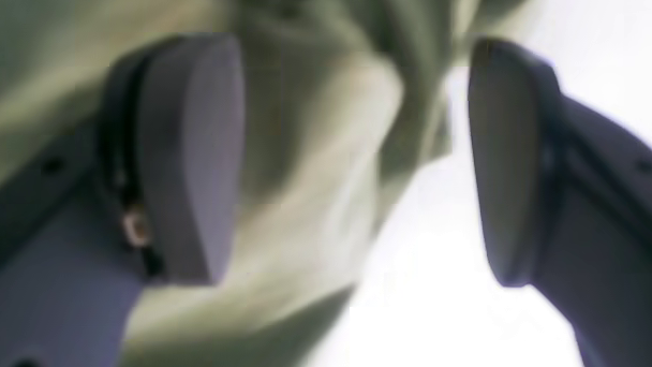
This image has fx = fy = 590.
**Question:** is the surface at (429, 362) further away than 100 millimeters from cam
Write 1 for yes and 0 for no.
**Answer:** 1

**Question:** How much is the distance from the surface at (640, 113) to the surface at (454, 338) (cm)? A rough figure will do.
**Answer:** Approximately 12 centimeters

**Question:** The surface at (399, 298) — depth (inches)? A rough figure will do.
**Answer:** Approximately 9 inches

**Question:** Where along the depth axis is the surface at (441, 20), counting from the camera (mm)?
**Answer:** Approximately 197 millimeters

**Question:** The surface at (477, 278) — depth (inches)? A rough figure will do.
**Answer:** Approximately 9 inches

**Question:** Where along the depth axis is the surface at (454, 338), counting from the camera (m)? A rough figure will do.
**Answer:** Approximately 0.23 meters

